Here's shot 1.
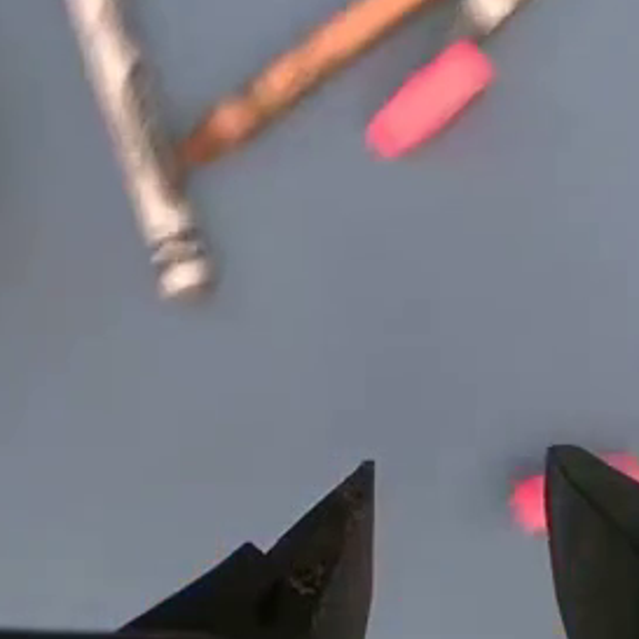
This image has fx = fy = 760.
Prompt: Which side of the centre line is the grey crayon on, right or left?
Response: left

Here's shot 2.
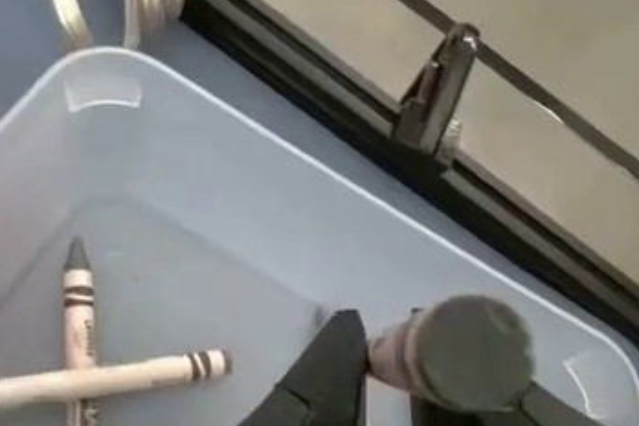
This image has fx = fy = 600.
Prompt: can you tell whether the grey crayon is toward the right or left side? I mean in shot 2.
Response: right

